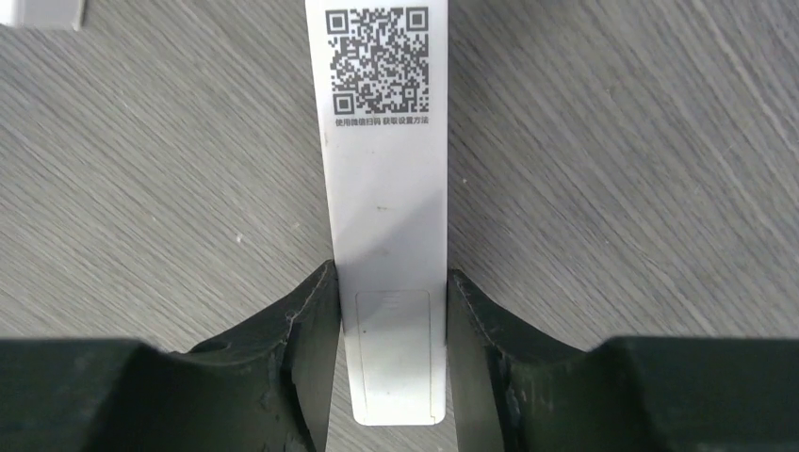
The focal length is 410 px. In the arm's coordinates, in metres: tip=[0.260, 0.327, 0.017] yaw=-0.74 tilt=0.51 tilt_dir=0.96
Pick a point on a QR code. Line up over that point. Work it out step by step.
QR code: pixel (378, 37)
Going straight down, the gripper lands at: (393, 273)
Offset right in the picture ≈ -0.001 m
Offset up in the picture ≈ 0.077 m
Picture right, in the arm's axes = (cos(yaw), sin(yaw)) = (cos(-0.74), sin(-0.74)) = (0.738, -0.674)
Picture up, in the arm's axes = (-sin(yaw), cos(yaw)) = (0.674, 0.738)
Move = offset right · picture right + offset up · picture up = -0.001 · (0.738, -0.674) + 0.077 · (0.674, 0.738) = (0.051, 0.058) m
Goal = tip + move = (0.260, 0.327) + (0.051, 0.058) = (0.311, 0.385) m
Length of the move = √(0.051² + 0.058²) = 0.077 m
Already lined up (within 0.02 m)? 0.077 ≥ 0.02, so no
